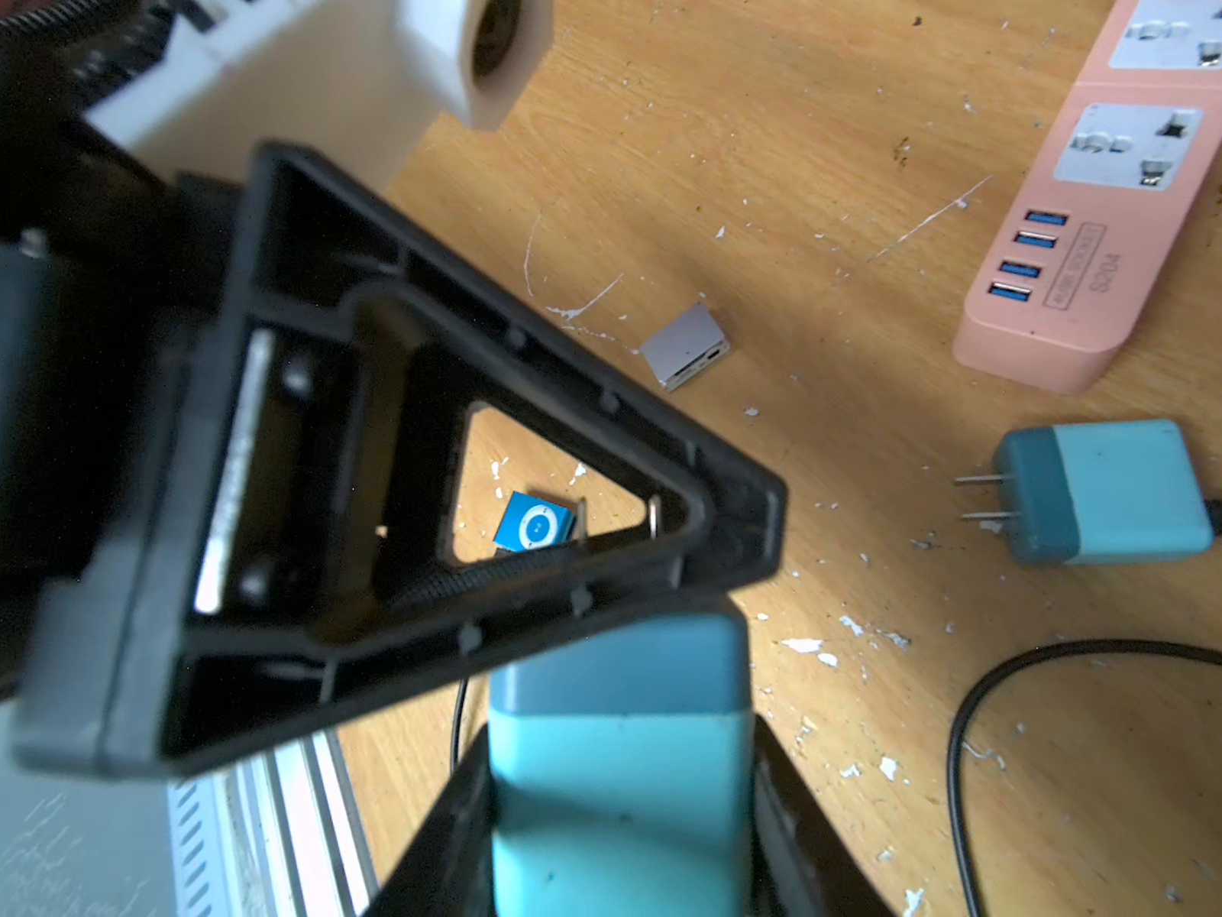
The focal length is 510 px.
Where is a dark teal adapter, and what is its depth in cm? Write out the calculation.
Location: (1097, 485)
Edge pixels: (1139, 421), (1147, 561)
Span in the image = √((1147 − 1139)² + (561 − 421)²) = 140 px
Real span ≈ 4.1 cm
Distance = focal length × real span ÷ span in the image = 510 × 4.1 ÷ 140 = 14.9 cm
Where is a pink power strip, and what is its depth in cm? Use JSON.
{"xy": [1078, 253], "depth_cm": 18.3}
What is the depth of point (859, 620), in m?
0.202
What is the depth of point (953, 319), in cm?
22.2
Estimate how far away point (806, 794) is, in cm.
7.3
